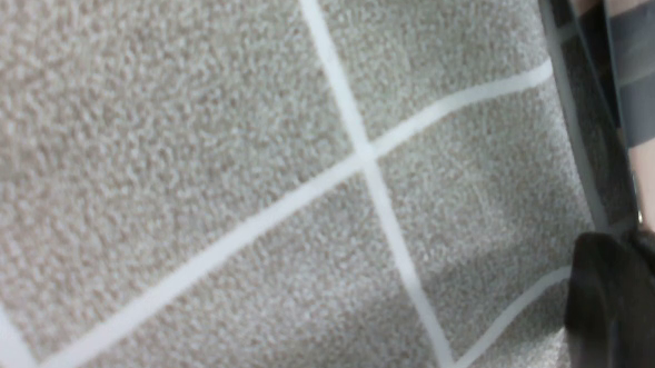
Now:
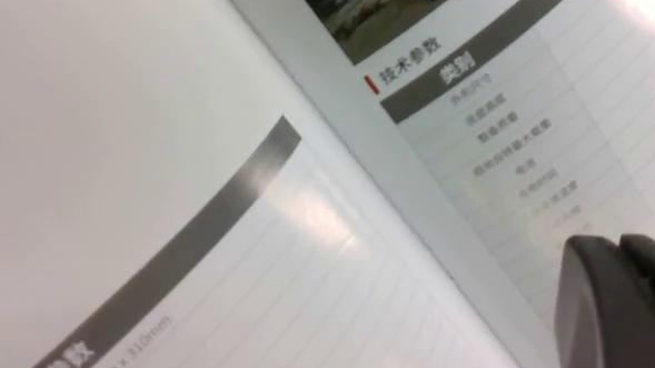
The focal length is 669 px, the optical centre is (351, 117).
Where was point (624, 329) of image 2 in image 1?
on the gripper
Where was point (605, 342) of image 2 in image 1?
on the gripper
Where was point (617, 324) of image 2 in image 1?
on the gripper
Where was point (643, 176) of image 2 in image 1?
out of view
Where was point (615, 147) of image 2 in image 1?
out of view
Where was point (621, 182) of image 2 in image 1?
out of view
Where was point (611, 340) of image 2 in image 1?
on the gripper
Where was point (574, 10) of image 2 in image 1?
out of view
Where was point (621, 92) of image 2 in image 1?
out of view
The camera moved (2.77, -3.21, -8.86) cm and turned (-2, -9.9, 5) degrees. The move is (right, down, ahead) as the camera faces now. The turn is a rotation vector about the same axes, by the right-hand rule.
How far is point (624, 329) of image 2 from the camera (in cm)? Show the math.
Same point in image 1: it moves with the camera, so can't triangulate
Depth by eye ≈ 8.1 cm
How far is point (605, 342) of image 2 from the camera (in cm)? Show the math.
Same point in image 1: it moves with the camera, so can't triangulate
Depth by eye ≈ 7.8 cm
